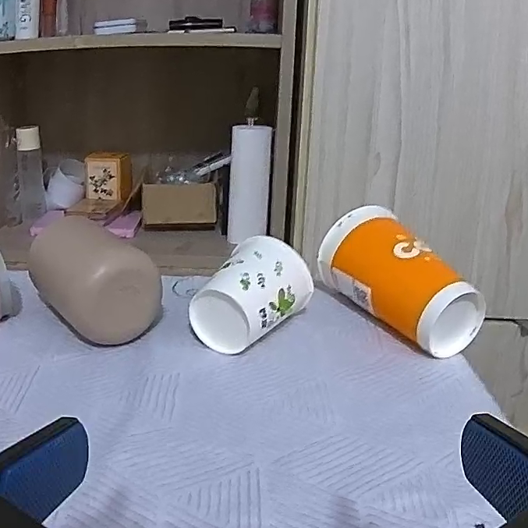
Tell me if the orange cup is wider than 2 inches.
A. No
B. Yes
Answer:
B
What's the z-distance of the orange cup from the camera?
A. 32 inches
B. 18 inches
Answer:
B
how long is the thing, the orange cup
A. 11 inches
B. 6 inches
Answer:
B
